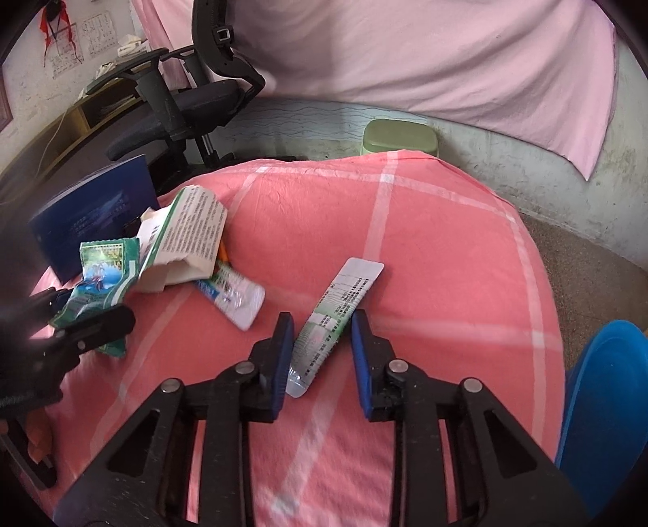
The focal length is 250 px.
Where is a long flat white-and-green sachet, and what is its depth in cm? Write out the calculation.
Pixel: (340, 311)
Edges: (311, 314), (342, 333)
Apparent span = sqrt((342 - 311)^2 + (333 - 314)^2) = 36 px
Actual span: about 1.7 cm
Distance from the camera = focal length * actual span / apparent span = 250 * 1.7 / 36 = 11.8 cm
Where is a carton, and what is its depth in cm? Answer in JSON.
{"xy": [186, 239], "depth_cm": 14.0}
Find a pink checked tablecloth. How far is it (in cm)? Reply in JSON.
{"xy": [425, 243], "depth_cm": 13.7}
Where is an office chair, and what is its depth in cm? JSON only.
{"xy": [186, 97], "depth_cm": 57.9}
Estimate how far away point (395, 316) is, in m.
0.114
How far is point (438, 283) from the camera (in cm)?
12.1
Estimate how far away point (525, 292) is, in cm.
10.8
